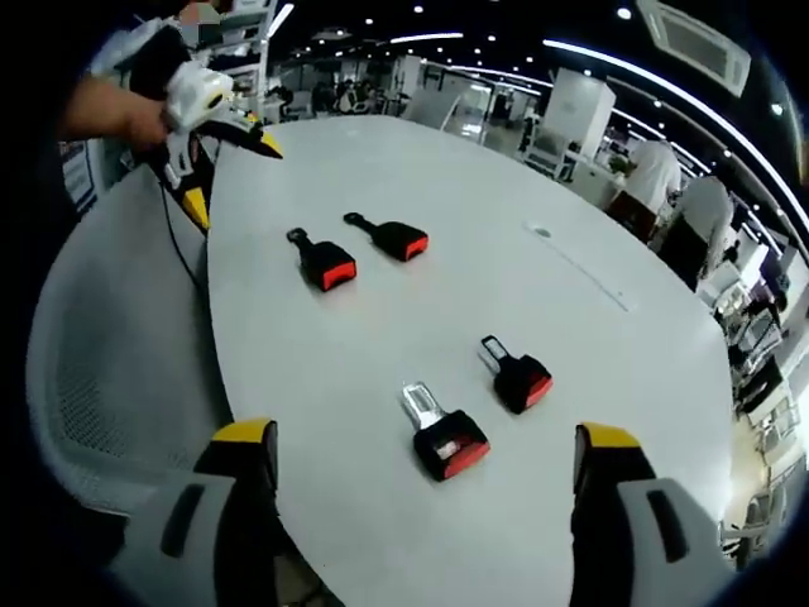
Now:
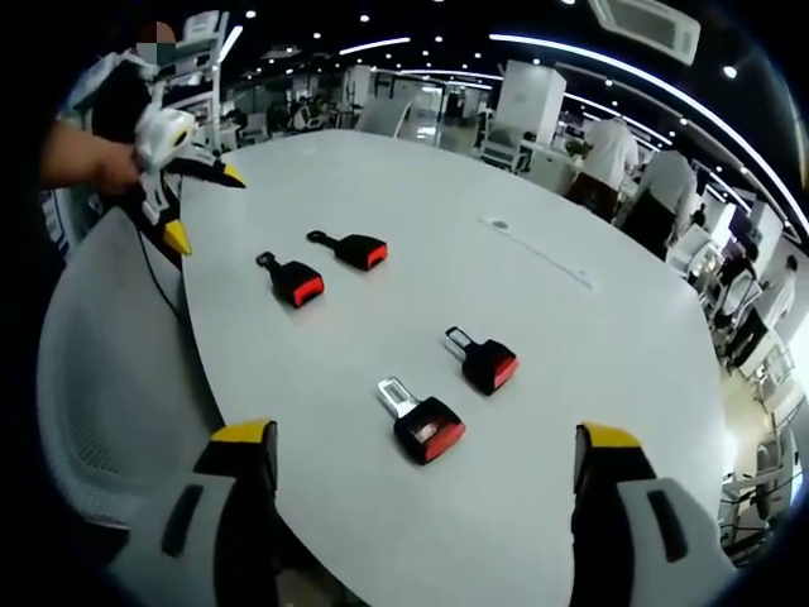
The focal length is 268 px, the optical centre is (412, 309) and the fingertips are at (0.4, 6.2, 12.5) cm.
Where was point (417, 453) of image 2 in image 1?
[436, 469]
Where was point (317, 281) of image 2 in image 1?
[350, 266]
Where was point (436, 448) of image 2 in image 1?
[457, 466]
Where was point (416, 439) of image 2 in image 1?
[437, 455]
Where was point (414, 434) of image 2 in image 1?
[436, 449]
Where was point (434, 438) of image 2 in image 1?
[456, 455]
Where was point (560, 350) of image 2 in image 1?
[592, 373]
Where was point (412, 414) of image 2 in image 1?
[436, 426]
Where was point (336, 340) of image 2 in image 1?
[364, 333]
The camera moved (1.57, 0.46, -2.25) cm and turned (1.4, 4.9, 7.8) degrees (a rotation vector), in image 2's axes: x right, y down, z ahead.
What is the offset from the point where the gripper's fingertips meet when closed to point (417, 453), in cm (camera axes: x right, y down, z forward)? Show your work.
Same point in image 1: (436, 469)
Lens distortion: too large to triangulate
Depth by eye ≈ 19.4 cm
Right of the camera ≈ 0.4 cm
Down from the camera ≈ 11.6 cm
Offset = (right, down, depth) − fingertips = (0.4, 11.6, 19.4) − (0.4, 6.2, 12.5) = (0.0, 5.4, 6.9) cm
Between the fingers? no
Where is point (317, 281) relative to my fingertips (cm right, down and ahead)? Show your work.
Same point in image 1: (350, 266)
Lens distortion: small
With the camera's turn undone = (350, 266) rotated by (-1.4, -4.9, -7.8) degrees = (321, 282)
Disparity in x = 321 − 317 = 4 px, too small to triangulate
Depth by eye ≈ 31.7 cm
Right of the camera ≈ -11.8 cm
Down from the camera ≈ -3.5 cm
Offset = (right, down, depth) − fingertips = (-11.8, -3.5, 31.7) − (0.4, 6.2, 12.5) = (-12.2, -9.7, 19.2) cm
Between the fingers? no
